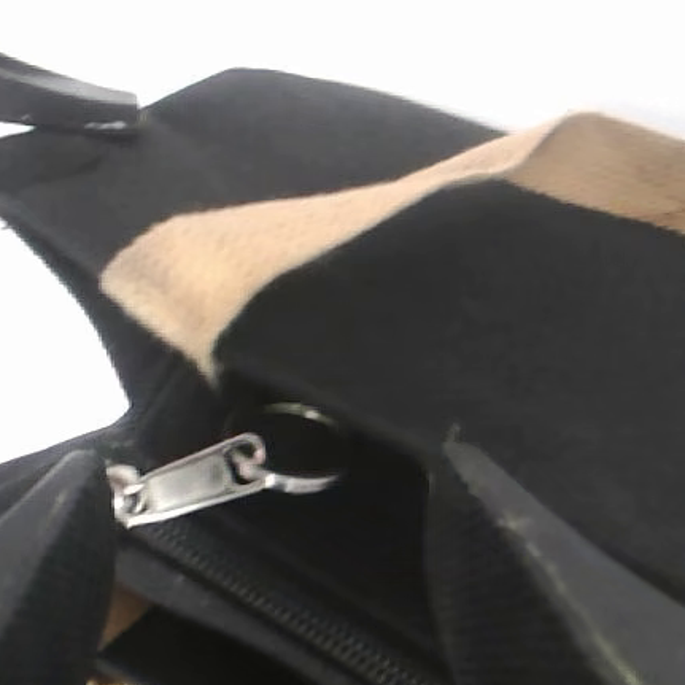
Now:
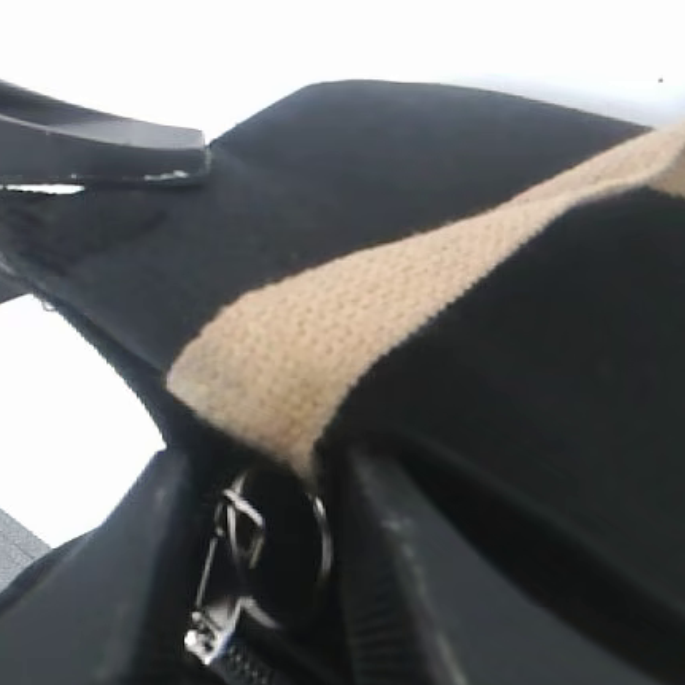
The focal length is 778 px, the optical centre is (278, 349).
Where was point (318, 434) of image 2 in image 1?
[224, 327]
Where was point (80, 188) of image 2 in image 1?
[30, 128]
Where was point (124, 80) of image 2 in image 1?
[49, 63]
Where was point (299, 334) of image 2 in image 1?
[217, 250]
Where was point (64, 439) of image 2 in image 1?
out of view
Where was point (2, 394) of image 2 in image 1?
out of view
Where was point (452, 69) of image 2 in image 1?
[350, 77]
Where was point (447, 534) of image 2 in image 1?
on the gripper
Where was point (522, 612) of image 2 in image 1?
on the gripper
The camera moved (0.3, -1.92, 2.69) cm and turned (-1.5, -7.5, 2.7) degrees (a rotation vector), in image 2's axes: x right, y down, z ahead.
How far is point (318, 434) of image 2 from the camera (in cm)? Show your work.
Match in image 1: (224, 327)
Lens distortion: small
Corrected for the turn = (224, 327) rotated by (1.5, 7.5, -2.7) degrees = (324, 307)
Disparity in y = 307 − 434 = -127 px
Pixels from centre = 307 − 349 = -42 px
Depth = (focal length × move down − pixels from centre × move ahead) ÷ disparity = (778 × (-1.92) − (-42) × 2.69) ÷ (-127) = (-1493.76 − (-112.98)) ÷ (-127) = -1380.78 ÷ (-127) = 10.9 cm
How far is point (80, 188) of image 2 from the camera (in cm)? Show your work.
Match in image 1: (30, 128)
Lens distortion: small
Corrected for the turn = (30, 128) rotated by (1.5, 7.5, -2.7) degrees = (127, 123)
Disparity in y = 123 − 188 = -65 px
Pixels from centre = 123 − 349 = -226 px
Depth = (focal length × move down − pixels from centre × move ahead) ÷ disparity = (778 × (-1.92) − (-226) × 2.69) ÷ (-65) = (-1493.76 − (-607.94)) ÷ (-65) = -885.82 ÷ (-65) = 13.6 cm
